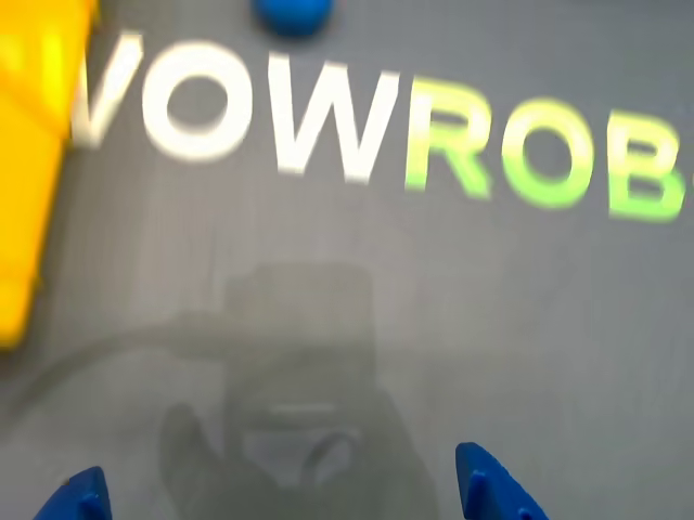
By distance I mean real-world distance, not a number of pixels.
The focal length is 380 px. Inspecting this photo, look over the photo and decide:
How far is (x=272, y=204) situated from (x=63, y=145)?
0.117 m

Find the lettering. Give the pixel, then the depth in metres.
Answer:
[370,134], 0.232 metres

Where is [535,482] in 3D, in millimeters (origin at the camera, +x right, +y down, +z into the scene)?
(102, 117, 202)

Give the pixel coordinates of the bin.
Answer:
(27, 163)

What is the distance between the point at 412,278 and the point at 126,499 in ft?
0.594

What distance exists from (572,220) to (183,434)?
0.833 ft

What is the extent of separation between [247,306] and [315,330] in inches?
1.52

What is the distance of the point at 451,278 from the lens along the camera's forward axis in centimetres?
22.0

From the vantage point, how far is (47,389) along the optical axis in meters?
0.184

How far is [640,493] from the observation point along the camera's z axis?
0.207 m

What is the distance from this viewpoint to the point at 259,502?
18.5 cm

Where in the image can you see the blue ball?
[293, 12]

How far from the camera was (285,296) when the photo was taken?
0.207m

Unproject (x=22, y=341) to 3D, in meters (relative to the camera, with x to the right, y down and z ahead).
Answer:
(-0.162, 0.039, 0.188)

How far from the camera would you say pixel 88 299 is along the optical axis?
7.68 inches

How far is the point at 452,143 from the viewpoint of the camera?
0.782 feet

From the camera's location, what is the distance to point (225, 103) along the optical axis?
0.225 metres
